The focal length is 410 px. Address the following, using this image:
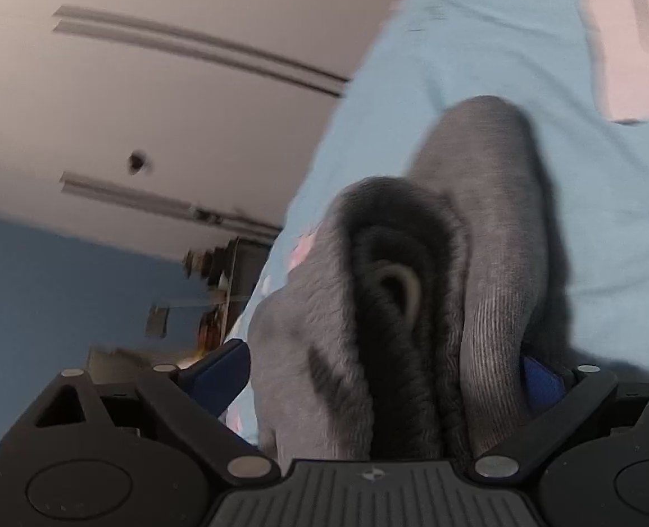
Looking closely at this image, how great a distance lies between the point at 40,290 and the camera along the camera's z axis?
6.712ft

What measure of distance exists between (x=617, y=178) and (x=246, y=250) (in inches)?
75.55

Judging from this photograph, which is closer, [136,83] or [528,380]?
[528,380]

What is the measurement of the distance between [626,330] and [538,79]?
4.56 inches

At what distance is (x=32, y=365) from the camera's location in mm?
1850

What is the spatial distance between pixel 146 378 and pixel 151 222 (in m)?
2.169

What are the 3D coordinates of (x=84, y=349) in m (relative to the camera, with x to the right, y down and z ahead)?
(-1.331, 0.471, 2.023)

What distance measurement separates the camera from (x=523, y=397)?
11.1cm

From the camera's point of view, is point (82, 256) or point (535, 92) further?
point (82, 256)

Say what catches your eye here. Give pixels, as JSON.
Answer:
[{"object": "pants", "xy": [491, 214]}]

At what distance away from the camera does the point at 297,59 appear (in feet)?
4.179

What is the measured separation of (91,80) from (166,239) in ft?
3.335

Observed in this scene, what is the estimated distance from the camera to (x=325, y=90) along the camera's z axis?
1.363 meters

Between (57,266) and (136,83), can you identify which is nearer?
(136,83)

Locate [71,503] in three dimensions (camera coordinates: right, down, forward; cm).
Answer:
(-3.8, 3.4, 4.6)

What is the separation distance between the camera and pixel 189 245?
220.7cm

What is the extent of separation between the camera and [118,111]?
1462mm

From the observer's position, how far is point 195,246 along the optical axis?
7.209 ft
